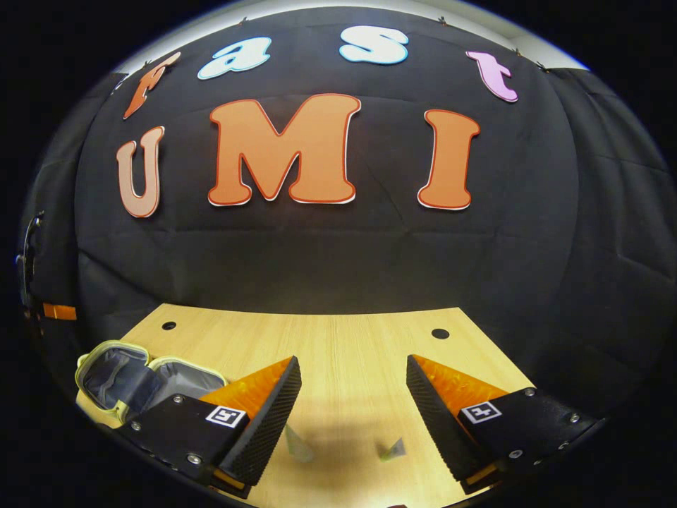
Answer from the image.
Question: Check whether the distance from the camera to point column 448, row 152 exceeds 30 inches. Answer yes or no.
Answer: no

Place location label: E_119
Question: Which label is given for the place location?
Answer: The place location label is E_119.

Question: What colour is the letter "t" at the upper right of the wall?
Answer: Pinkish purple

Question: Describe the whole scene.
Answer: A wide-angle view looks past two gripper fingers towards a table in front of a hanging backdrop. Large cut-out letters are fixed to the backdrop in two rows, and an open zip-up case lies at the left side of the table.

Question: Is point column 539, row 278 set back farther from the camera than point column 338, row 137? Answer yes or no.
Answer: yes

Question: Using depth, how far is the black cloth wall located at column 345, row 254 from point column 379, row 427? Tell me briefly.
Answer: About 18.0 inches.

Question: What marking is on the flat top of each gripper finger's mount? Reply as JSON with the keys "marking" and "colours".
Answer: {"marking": "square fiducial tag", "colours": ["black", "white"]}

